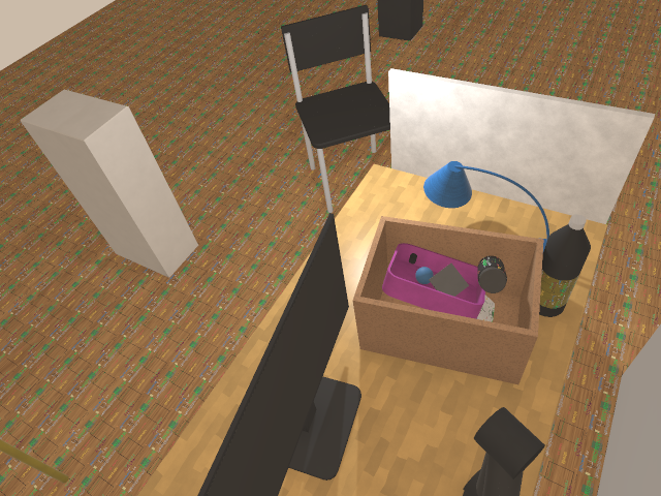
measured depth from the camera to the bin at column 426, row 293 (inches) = 42.8
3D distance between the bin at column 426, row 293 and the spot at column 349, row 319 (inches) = 10.8
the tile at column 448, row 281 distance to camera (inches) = 44.8
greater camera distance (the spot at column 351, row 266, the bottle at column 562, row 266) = spot at column 351, row 266
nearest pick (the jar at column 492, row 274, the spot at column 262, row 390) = spot at column 262, row 390
